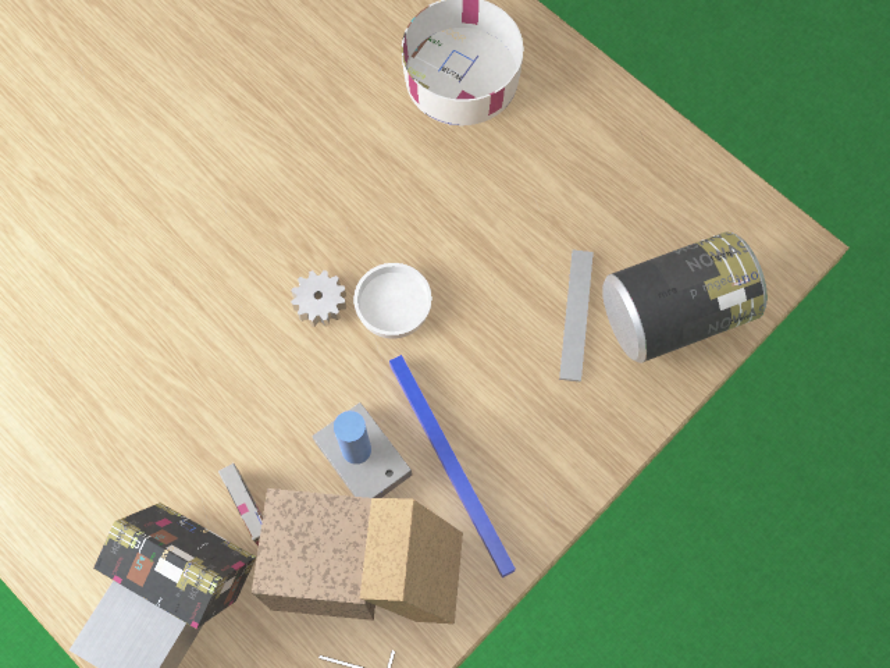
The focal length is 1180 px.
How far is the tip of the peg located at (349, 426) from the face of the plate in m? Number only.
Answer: 0.067
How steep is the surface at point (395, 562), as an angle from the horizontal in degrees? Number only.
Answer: 18
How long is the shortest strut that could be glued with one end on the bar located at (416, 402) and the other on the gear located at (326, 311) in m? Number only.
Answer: 0.059
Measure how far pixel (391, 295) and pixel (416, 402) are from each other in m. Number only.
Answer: 0.098
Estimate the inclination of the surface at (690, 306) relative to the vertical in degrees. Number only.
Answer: 59
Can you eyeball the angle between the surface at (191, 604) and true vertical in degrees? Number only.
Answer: 64
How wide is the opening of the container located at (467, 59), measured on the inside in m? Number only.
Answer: 0.101
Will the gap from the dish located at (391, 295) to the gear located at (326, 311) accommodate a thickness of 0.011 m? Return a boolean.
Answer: false
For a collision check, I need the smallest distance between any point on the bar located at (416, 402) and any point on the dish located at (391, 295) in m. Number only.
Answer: 0.017
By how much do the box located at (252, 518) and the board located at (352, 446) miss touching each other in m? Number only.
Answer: 0.062
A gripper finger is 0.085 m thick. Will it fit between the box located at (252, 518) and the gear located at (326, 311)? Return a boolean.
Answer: true
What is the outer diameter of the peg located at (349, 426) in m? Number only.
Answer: 0.023
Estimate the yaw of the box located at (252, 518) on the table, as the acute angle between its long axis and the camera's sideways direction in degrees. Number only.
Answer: 61
